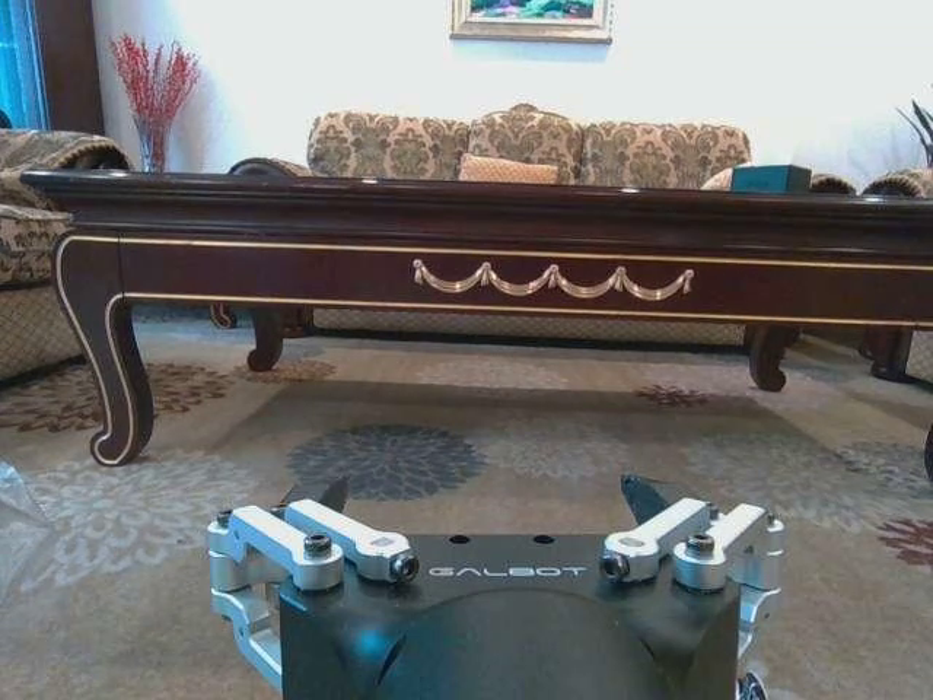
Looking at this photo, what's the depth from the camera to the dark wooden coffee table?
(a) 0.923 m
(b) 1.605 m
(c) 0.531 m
(a) 0.923 m
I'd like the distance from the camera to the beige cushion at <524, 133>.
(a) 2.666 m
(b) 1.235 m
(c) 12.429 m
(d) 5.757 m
(a) 2.666 m
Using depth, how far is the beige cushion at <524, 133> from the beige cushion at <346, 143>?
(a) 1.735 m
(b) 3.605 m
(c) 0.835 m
(c) 0.835 m
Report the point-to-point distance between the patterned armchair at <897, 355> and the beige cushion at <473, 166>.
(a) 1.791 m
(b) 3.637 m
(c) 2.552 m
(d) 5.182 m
(a) 1.791 m
